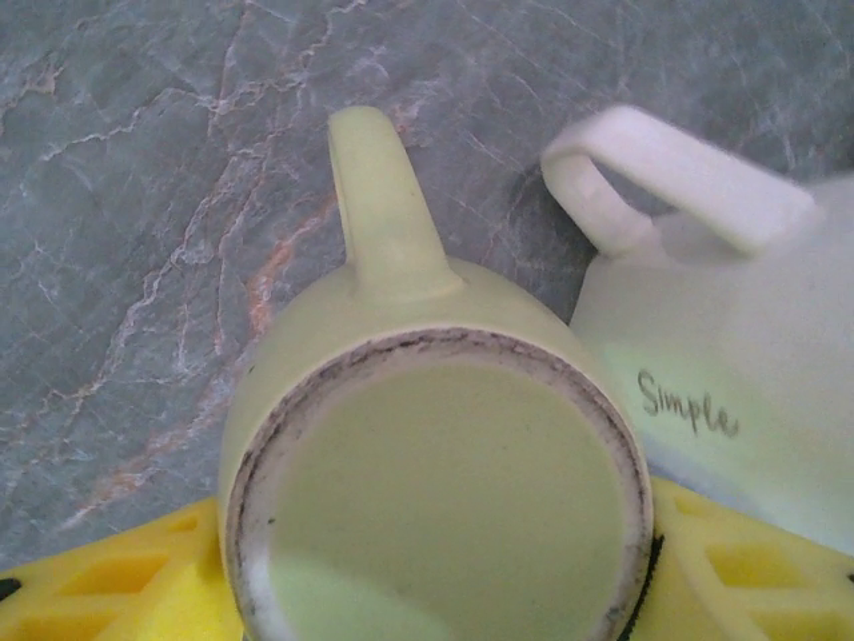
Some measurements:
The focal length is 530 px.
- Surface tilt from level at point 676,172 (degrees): 44 deg
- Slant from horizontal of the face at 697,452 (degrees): 87 deg
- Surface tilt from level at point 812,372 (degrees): 72 deg
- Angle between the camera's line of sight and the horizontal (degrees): 86 deg
